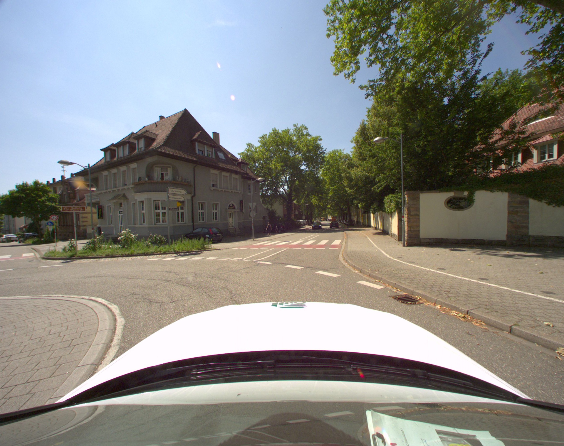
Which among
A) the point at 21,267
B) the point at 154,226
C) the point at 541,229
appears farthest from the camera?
the point at 154,226

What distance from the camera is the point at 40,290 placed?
5.82 meters

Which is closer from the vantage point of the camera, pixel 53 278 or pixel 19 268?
pixel 53 278

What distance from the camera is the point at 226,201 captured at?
26.7 meters

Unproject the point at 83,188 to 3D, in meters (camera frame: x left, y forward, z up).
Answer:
(31.07, 32.38, 4.98)

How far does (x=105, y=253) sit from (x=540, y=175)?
67.2 feet

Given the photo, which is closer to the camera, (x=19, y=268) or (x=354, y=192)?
(x=19, y=268)

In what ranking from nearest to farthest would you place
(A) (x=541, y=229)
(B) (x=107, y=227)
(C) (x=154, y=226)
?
(A) (x=541, y=229)
(C) (x=154, y=226)
(B) (x=107, y=227)

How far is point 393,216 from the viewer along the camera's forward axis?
15468mm

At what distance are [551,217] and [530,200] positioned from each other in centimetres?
89

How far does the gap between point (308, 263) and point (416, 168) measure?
9059 millimetres

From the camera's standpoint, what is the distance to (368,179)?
18.6 m

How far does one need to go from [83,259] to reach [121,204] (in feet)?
43.1

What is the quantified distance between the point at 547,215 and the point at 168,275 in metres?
14.6

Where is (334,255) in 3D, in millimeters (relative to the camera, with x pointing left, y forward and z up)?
(-2127, 9280, -1474)

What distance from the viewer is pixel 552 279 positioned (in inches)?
179

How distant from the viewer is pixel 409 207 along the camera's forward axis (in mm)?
10877

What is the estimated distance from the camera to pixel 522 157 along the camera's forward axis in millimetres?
17828

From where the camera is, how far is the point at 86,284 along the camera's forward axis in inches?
246

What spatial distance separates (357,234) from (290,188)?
22367mm

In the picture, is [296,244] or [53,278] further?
[296,244]

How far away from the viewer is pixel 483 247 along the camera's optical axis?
30.5 ft

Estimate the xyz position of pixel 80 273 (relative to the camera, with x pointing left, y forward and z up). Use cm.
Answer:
(755, 775, -188)
